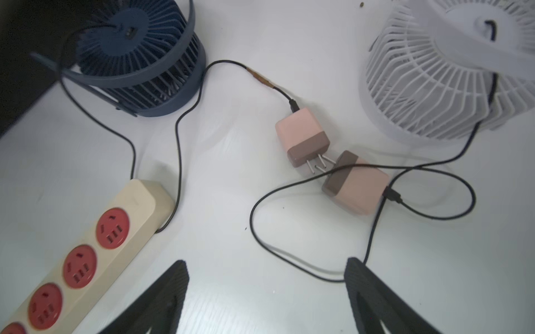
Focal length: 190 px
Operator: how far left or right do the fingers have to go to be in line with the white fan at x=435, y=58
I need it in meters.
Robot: 0.131 m to the right
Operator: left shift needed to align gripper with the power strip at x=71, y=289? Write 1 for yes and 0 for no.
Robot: 1
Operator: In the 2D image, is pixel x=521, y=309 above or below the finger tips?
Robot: below
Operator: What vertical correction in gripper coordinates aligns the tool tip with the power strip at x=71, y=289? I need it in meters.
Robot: 0.099 m down
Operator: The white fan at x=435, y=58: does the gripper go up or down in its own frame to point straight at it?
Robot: up
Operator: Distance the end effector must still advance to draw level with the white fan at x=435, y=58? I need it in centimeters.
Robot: 10.2 cm
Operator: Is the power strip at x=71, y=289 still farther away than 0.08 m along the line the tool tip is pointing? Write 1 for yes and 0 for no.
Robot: 0
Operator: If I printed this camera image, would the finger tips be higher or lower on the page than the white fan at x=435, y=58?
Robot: lower
